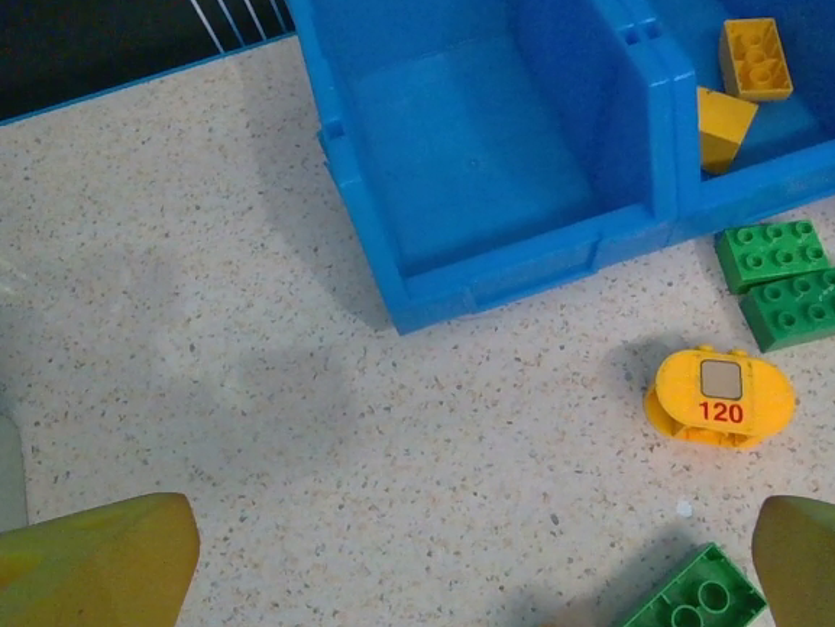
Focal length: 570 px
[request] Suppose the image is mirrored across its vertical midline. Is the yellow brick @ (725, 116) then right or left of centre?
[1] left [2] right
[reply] [1]
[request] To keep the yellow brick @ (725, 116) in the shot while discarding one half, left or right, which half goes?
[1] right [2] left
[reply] [2]
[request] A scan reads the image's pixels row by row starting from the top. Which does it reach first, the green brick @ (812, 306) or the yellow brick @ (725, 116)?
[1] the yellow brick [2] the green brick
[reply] [1]
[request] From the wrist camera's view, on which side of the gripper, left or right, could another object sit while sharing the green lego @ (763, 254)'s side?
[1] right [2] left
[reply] [1]
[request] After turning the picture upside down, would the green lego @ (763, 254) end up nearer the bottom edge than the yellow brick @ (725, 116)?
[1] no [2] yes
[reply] [1]
